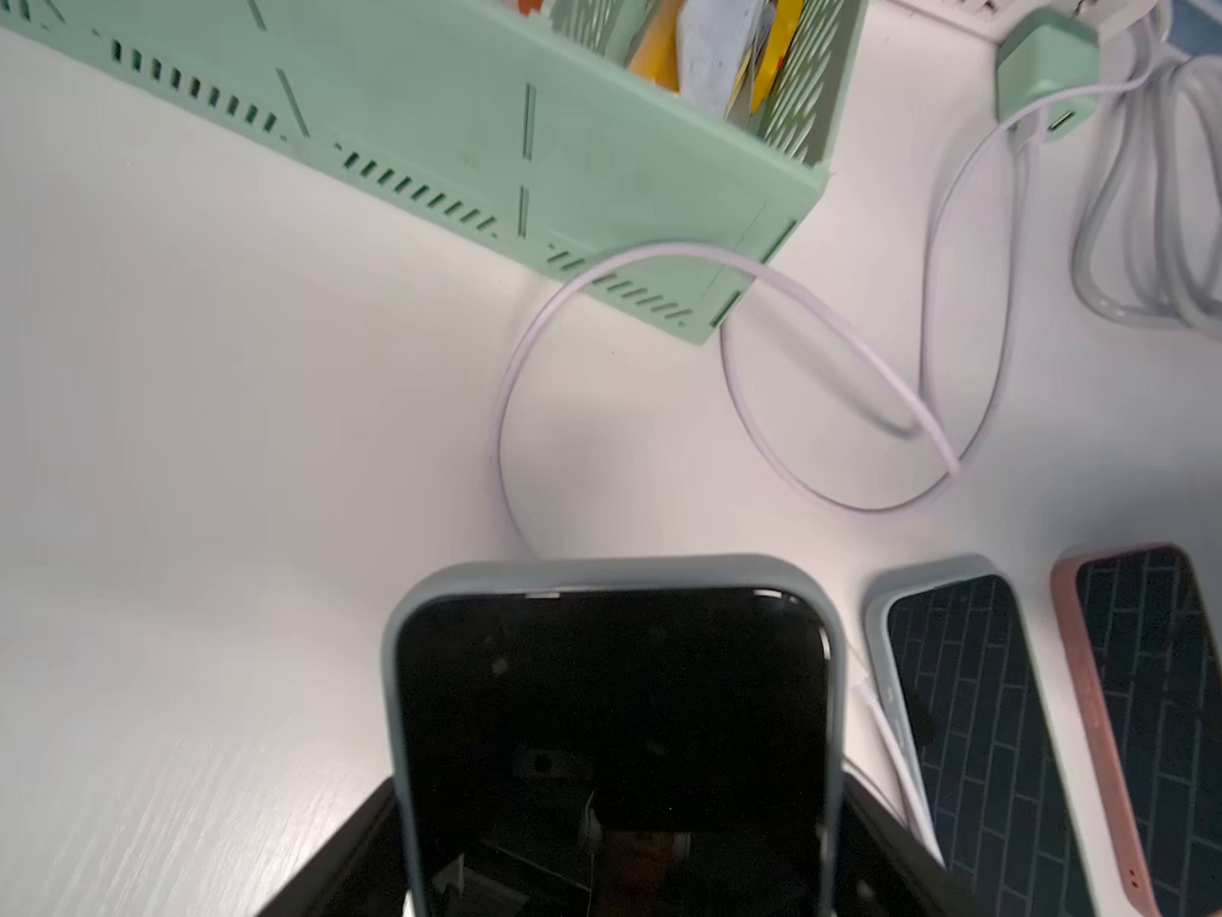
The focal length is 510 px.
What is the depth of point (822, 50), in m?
0.176
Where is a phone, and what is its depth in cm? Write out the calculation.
Pixel: (616, 701)
Endpoints: (392, 737), (841, 737)
Span in pixels = 841 - 392 = 449 px
Actual span ≈ 6.7 cm
Depth = focal length · actual span / span in pixels = 510 · 6.7 / 449 = 7.6 cm
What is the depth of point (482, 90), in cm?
14.3
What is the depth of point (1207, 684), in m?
0.237
